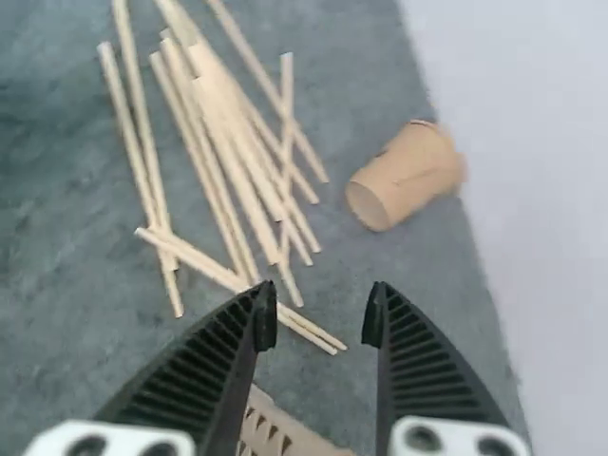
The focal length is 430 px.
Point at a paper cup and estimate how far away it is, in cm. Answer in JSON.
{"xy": [405, 176], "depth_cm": 35.5}
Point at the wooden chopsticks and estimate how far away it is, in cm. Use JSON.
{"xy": [223, 142], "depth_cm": 32.6}
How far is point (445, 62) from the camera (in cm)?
43.4
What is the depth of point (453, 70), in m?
0.43
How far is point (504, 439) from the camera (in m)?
0.07
